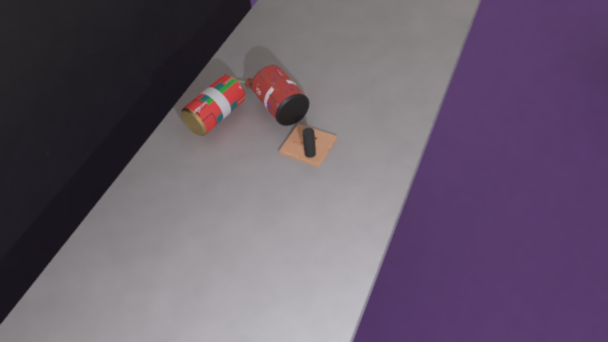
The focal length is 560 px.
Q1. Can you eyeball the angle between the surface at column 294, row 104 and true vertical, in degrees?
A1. roughly 1°

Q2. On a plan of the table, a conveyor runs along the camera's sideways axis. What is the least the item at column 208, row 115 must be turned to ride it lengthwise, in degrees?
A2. roughly 53°

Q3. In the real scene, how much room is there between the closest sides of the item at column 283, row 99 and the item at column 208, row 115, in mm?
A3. roughly 16 mm

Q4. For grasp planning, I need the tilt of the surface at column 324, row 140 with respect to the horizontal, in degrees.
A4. roughly 0°

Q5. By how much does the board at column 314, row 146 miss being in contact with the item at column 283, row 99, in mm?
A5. roughly 7 mm

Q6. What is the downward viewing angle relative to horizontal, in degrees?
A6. roughly 50°

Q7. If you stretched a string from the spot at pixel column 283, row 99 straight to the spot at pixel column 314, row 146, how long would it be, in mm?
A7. roughly 111 mm

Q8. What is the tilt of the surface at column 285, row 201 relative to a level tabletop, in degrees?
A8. roughly 0°

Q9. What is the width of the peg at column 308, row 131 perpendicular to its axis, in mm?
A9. roughly 21 mm

